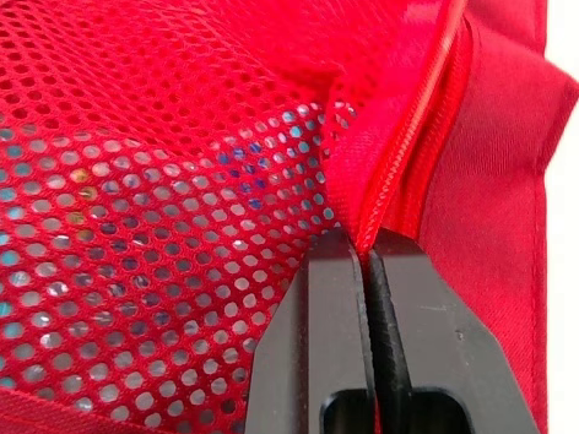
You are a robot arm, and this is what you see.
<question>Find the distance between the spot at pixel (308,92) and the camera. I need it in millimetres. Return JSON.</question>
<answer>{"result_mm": 116}</answer>
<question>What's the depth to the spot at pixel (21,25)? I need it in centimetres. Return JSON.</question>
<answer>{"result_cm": 11.3}</answer>
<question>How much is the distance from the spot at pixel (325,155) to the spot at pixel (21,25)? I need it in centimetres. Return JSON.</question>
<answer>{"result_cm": 7.8}</answer>
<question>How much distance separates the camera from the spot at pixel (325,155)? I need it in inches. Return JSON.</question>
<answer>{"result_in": 4.3}</answer>
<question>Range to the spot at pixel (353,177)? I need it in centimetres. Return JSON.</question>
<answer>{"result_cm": 9.1}</answer>
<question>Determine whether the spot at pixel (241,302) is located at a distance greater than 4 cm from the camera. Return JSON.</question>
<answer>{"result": true}</answer>
